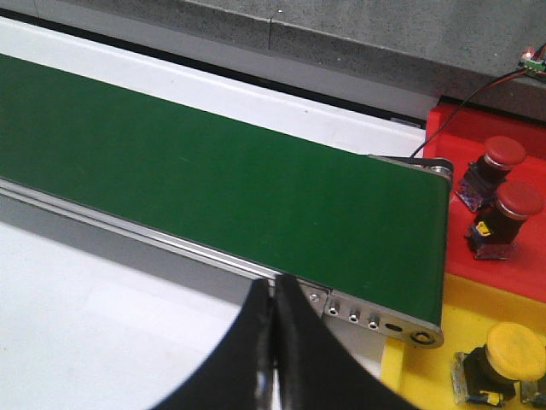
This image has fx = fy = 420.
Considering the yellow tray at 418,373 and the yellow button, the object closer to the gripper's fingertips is the yellow button.
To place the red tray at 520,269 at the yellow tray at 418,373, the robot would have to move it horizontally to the left in the image.
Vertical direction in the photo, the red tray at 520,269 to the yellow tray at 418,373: down.
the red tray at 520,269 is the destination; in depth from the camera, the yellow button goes farther
